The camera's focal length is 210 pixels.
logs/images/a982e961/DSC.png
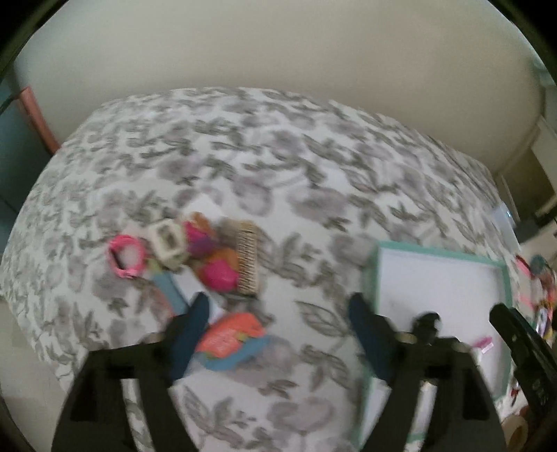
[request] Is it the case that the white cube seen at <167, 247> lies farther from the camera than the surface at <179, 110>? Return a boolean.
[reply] False
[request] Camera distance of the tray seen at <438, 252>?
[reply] Approx. 21.4 cm
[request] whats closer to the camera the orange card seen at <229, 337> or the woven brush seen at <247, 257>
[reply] The orange card
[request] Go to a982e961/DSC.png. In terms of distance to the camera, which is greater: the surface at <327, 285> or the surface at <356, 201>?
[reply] The surface at <356, 201>
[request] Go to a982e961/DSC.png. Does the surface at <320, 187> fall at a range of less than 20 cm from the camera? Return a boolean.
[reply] False
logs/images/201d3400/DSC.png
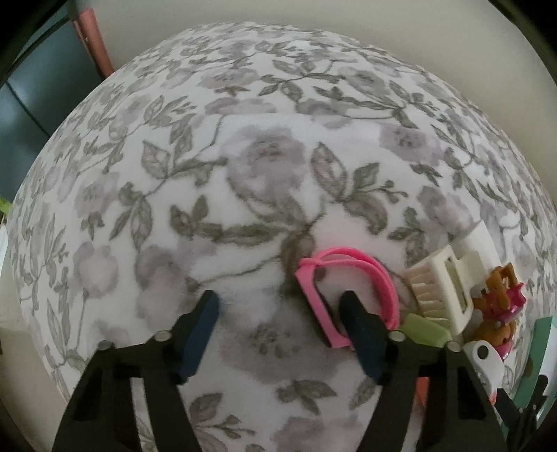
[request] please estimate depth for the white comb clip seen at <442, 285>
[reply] Approx. 9.1 cm
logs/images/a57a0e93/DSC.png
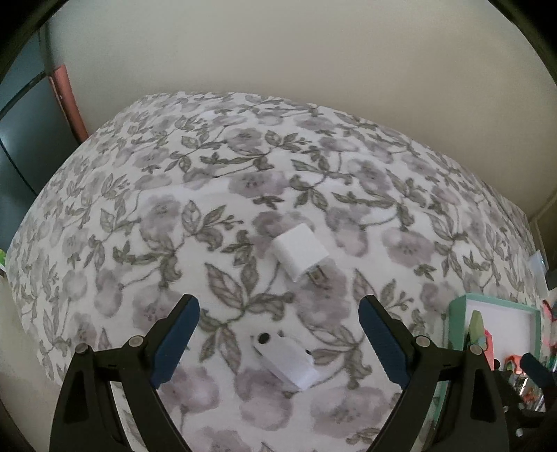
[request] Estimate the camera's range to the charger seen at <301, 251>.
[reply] Approx. 19.7 cm
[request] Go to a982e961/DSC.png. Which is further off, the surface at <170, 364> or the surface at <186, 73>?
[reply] The surface at <186, 73>
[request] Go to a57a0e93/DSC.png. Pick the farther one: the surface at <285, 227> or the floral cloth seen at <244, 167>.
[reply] The floral cloth seen at <244, 167>
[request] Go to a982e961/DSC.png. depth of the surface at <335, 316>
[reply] Approx. 20.8 cm
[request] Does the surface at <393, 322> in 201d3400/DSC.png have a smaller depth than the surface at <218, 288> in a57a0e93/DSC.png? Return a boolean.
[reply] True
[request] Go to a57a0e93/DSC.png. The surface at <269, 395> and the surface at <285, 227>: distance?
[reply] Approx. 17.3 cm
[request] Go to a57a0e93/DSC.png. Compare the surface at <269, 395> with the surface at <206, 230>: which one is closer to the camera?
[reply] The surface at <269, 395>
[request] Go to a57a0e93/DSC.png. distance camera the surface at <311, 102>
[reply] Approx. 41.9 cm
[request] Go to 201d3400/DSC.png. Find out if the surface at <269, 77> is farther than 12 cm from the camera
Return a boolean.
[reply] True
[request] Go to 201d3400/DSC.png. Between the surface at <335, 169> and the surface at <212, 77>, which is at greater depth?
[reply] The surface at <212, 77>
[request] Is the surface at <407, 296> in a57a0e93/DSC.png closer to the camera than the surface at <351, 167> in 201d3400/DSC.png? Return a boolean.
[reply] False
